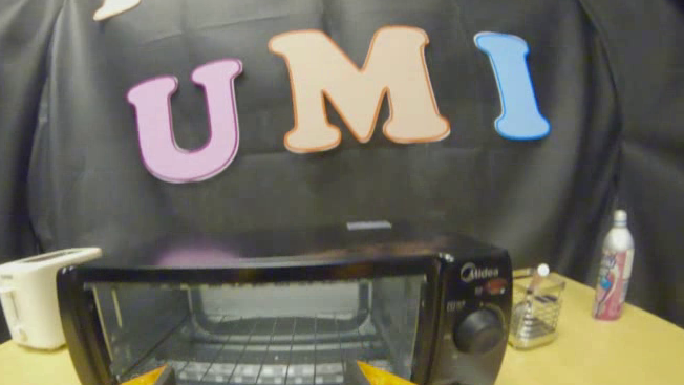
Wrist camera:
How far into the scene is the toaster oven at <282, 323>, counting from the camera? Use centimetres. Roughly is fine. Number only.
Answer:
42
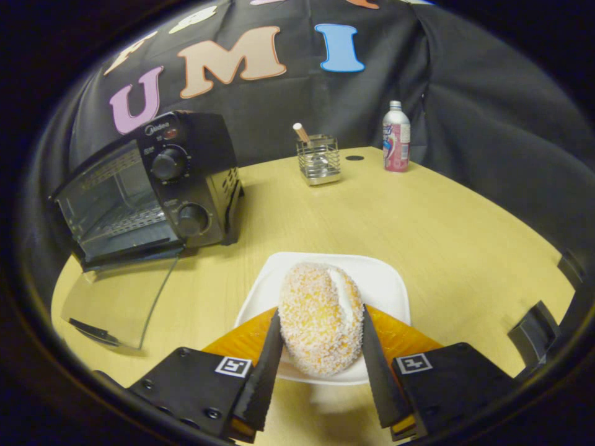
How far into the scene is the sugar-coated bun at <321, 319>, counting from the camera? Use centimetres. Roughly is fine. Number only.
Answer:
10
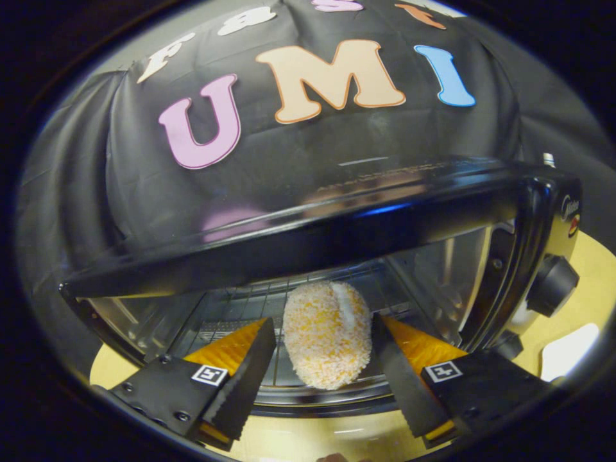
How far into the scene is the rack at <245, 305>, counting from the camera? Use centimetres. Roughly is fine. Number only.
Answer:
27
